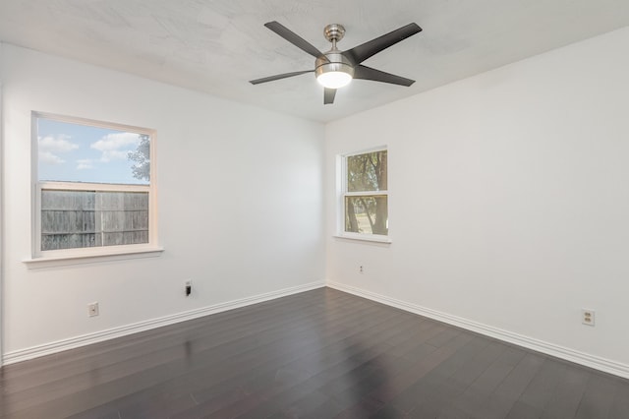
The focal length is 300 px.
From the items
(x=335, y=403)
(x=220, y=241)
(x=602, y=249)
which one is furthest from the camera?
(x=220, y=241)

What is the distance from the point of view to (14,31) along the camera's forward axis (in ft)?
7.27

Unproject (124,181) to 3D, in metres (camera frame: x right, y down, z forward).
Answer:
(-1.92, -0.28, 3.00)

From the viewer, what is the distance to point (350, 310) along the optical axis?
3.57 m

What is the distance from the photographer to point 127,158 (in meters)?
3.02

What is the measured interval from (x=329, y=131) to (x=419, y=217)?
1.98 meters

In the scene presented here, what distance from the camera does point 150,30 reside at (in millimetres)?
2195

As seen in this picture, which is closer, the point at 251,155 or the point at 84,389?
the point at 84,389

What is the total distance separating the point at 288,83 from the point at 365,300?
2.82 m

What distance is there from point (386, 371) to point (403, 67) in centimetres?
261

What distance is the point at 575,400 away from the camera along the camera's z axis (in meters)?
1.93

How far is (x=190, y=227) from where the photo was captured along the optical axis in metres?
3.33

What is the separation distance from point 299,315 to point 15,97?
325 centimetres

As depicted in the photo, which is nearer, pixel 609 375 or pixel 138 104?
pixel 609 375

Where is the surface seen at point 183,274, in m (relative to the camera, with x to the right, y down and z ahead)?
(-1.45, 0.72, 3.28)

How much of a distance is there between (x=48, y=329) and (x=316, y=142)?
3.69 m

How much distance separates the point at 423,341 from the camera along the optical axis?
2.75 meters

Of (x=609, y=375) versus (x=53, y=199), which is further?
(x=53, y=199)

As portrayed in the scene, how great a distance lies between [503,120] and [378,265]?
2.14 meters

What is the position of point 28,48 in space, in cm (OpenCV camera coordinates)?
(-237, -133, 246)

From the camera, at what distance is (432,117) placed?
333 cm

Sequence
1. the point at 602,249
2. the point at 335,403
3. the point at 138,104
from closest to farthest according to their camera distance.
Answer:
the point at 335,403
the point at 602,249
the point at 138,104

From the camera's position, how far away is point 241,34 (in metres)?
2.22
